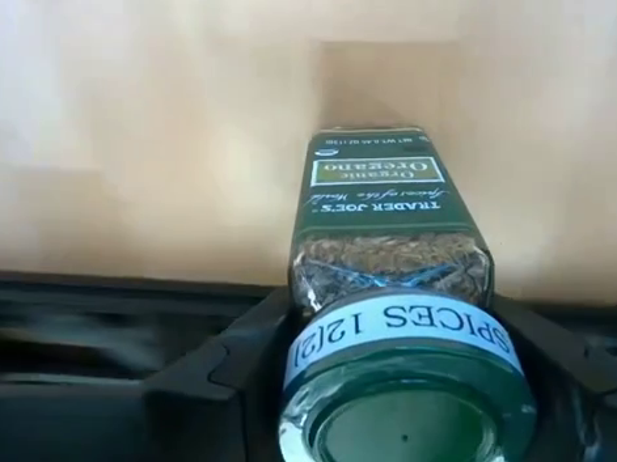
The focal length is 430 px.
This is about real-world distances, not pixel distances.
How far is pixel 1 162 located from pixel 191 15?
0.110 meters

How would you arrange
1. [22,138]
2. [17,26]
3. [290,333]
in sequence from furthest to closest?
[22,138] > [17,26] > [290,333]

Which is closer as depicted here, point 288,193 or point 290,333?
point 290,333

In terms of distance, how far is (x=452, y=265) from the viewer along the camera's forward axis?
0.081 metres

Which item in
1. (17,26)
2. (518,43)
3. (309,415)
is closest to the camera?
(309,415)

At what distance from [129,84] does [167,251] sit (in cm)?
7.6

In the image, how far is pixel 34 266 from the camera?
21.9cm

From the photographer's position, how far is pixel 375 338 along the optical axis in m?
0.066

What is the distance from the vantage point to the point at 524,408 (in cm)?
6.6

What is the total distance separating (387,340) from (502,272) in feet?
0.447

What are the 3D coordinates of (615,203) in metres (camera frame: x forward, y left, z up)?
(0.155, -0.118, 0.011)

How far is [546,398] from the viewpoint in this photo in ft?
0.211

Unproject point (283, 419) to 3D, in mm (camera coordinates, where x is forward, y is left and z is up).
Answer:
(68, 4, -30)

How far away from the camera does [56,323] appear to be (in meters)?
0.206

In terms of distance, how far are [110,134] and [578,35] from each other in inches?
6.64

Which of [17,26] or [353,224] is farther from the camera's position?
[17,26]

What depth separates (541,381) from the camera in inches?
2.60

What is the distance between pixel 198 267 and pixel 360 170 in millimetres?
114

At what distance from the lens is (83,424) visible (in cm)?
3.7

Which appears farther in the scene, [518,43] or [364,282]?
[518,43]

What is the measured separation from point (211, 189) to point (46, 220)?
0.274ft

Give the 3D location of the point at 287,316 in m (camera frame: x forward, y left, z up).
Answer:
(0.086, 0.004, -0.017)

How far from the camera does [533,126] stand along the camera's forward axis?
14.4 cm
